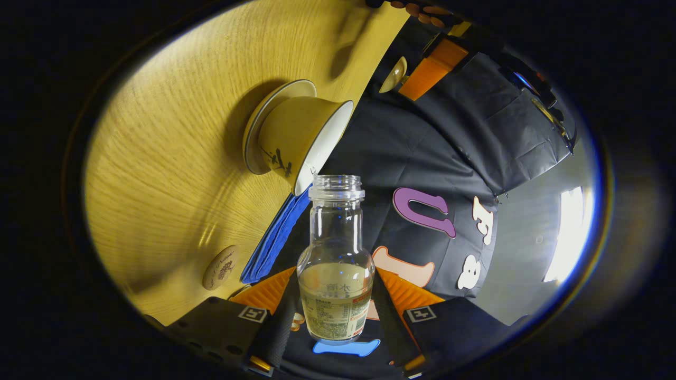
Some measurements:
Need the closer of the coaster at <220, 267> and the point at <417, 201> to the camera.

the coaster at <220, 267>

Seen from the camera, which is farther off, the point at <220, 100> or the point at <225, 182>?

the point at <225, 182>

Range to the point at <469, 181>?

about 98.8 centimetres

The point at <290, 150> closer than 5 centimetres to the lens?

no

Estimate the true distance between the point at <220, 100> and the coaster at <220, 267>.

about 21.3 centimetres

